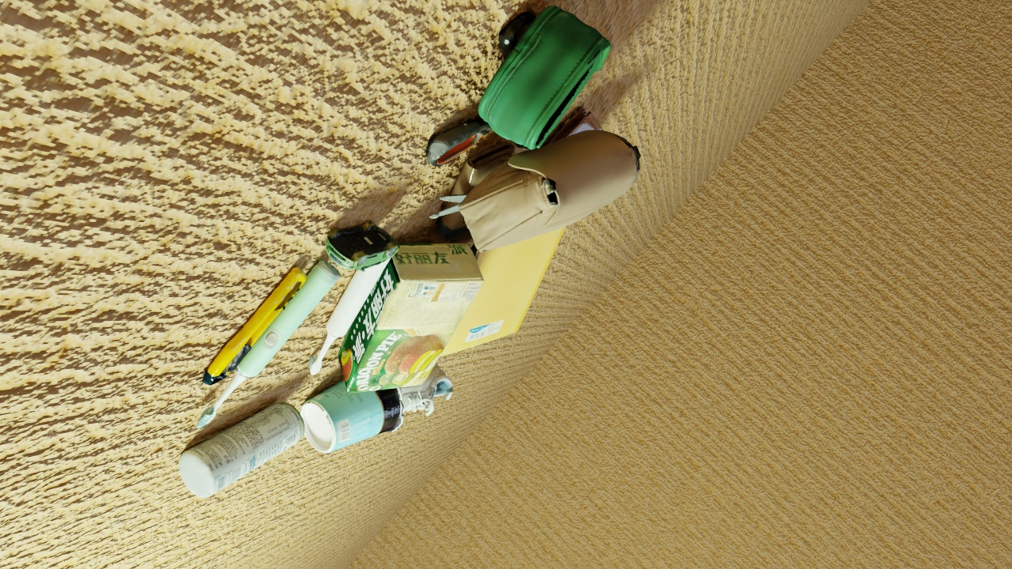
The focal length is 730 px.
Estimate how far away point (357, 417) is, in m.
0.995
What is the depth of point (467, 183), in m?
0.867
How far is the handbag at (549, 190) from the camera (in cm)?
80.9
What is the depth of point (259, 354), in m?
0.731
